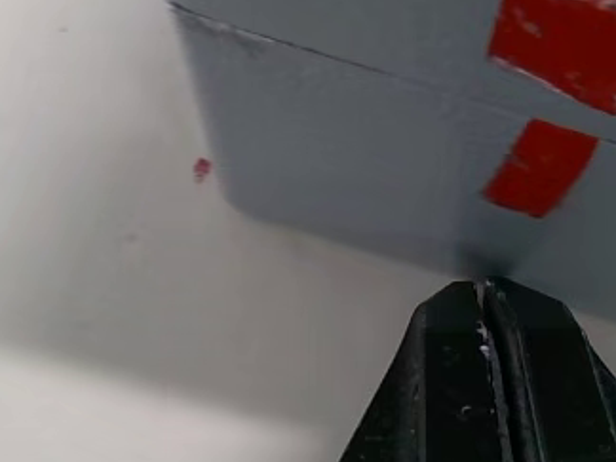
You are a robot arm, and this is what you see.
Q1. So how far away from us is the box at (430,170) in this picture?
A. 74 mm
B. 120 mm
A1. A. 74 mm

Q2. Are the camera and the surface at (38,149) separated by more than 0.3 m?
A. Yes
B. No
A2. B. No

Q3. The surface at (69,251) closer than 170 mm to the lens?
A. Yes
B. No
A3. A. Yes

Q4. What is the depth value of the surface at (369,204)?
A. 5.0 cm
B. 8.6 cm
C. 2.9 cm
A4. B. 8.6 cm

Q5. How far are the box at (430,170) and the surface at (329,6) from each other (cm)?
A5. 2.2 cm

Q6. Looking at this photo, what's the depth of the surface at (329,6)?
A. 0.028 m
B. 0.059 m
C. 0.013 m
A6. B. 0.059 m

